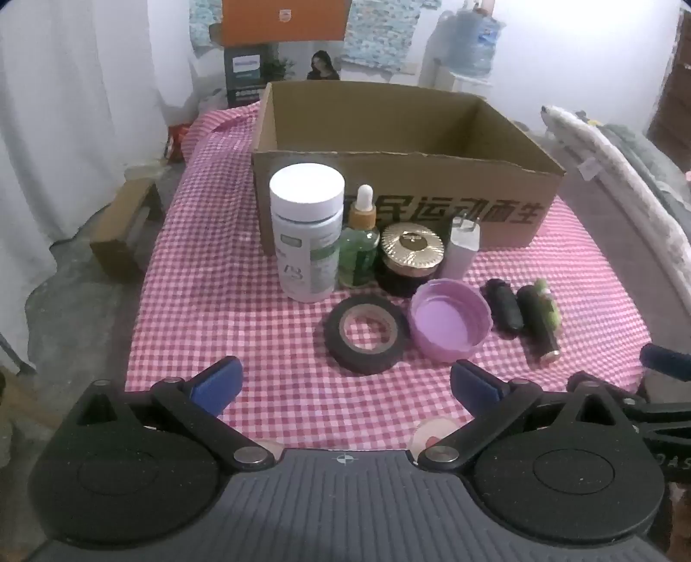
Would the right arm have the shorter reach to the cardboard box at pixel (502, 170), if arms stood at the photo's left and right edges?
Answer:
yes
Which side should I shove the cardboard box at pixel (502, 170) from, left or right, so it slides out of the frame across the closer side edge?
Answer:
left
